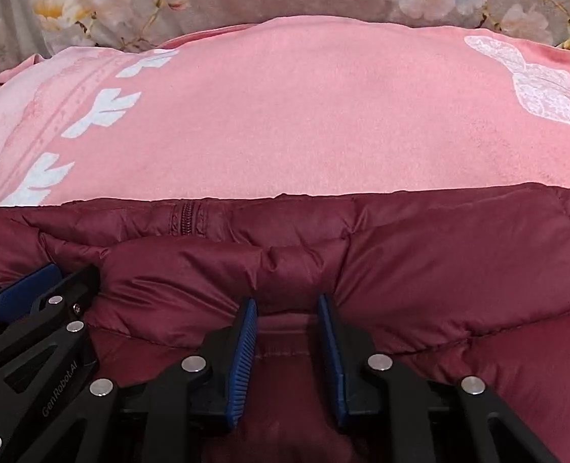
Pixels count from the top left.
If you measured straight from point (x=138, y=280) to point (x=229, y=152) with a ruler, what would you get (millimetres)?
Just about 149 mm.
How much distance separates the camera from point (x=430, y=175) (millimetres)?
Depth: 198 mm.
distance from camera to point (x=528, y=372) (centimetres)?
Somewhere near 7 cm.
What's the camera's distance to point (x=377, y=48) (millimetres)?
Close to 335 mm.
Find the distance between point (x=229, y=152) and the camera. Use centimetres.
That's 25 cm.
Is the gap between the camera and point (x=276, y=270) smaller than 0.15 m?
yes
